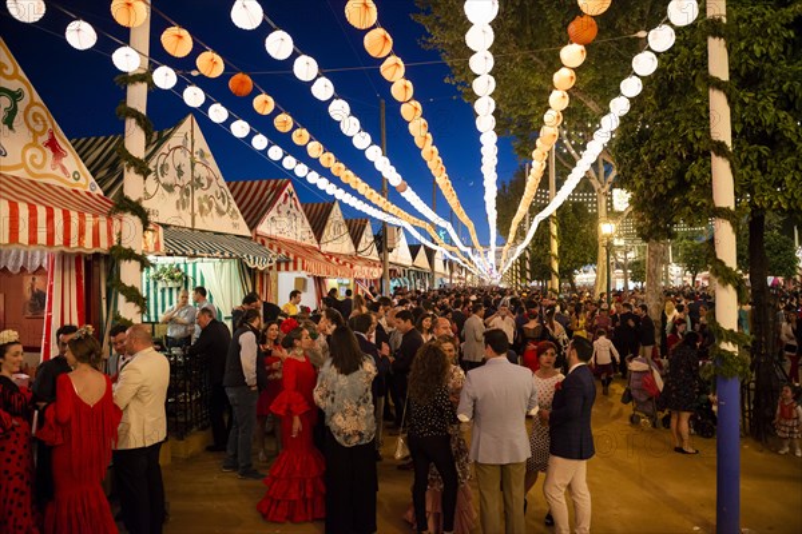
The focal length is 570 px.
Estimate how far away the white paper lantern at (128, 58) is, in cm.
572.5
